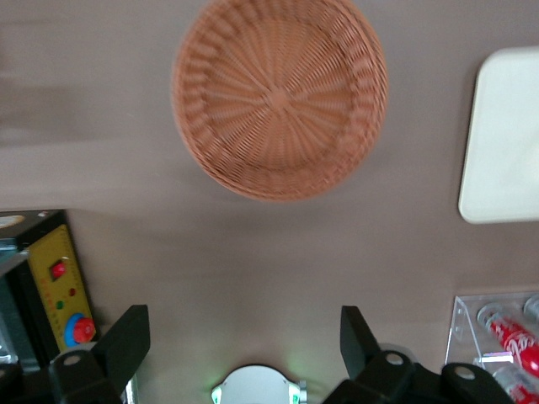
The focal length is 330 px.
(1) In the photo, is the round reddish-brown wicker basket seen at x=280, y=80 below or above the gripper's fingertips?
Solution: above
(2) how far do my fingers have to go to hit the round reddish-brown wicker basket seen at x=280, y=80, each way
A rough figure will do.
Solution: right 1 inch; up 7 inches; forward 14 inches
